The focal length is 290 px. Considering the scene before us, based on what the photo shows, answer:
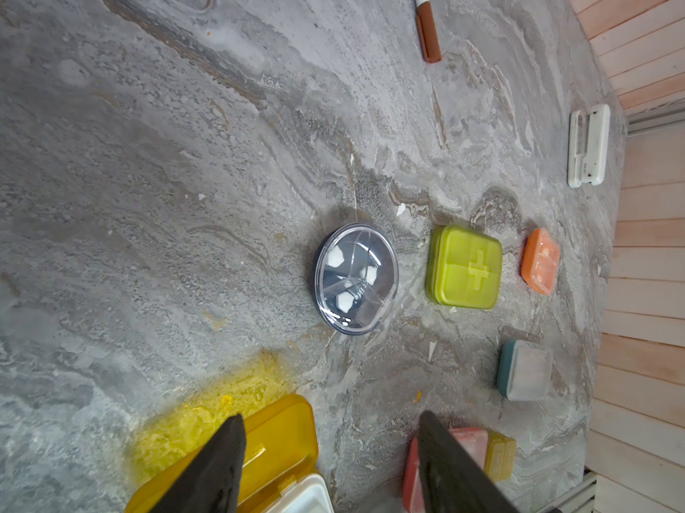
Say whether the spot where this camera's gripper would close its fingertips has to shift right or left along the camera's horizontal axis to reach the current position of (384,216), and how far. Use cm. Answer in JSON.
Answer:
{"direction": "right", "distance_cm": 3.8}

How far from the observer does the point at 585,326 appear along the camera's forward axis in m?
0.538

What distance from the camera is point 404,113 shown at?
0.817 ft

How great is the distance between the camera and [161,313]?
0.148 metres

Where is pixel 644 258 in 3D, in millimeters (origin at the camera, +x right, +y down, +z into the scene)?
(643, 5, 642)

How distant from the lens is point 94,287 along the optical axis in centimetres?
13.2

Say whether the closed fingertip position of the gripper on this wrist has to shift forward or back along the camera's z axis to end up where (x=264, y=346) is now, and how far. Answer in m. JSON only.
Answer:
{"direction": "forward", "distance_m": 0.088}

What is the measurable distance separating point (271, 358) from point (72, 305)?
106mm

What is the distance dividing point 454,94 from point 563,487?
63.5 centimetres

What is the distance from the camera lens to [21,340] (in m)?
0.118

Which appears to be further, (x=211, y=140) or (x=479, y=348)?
(x=479, y=348)

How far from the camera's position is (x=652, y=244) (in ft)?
2.093

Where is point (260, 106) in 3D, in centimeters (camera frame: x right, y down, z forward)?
(-5.1, -8.6, 17.6)

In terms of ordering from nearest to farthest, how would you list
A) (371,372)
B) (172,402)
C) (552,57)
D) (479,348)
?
(172,402) → (371,372) → (479,348) → (552,57)

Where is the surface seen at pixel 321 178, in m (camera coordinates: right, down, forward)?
(-0.015, -0.051, 0.203)

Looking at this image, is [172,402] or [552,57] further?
[552,57]

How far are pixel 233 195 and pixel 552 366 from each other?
20.73 inches

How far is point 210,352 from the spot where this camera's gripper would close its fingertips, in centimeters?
10.0

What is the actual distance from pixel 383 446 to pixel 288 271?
0.564 feet

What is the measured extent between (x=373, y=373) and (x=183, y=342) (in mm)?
148

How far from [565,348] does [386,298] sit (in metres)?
0.441

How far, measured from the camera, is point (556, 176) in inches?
17.09

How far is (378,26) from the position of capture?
0.229m

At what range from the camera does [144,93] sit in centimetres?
14.1

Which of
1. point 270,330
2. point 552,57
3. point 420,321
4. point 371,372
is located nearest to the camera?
point 270,330

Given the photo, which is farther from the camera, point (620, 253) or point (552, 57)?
point (620, 253)

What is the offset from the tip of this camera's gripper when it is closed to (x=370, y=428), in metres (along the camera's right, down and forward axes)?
(0.027, 0.082, 0.145)
